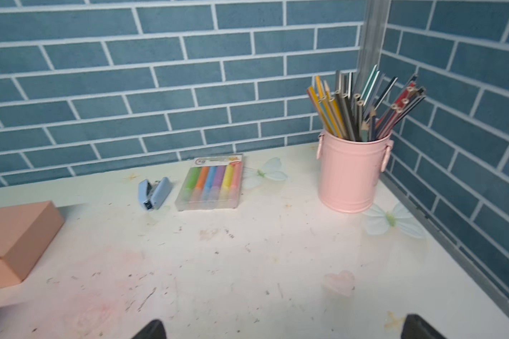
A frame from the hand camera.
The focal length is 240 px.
**Forward distance along the gripper's pointing direction, fingertips to the box at (6, 251)?
A) 170 mm
B) 83 mm**
A)

**The box at (6, 251) is on the left or the right of the end effector?
A) left
B) right**
A)

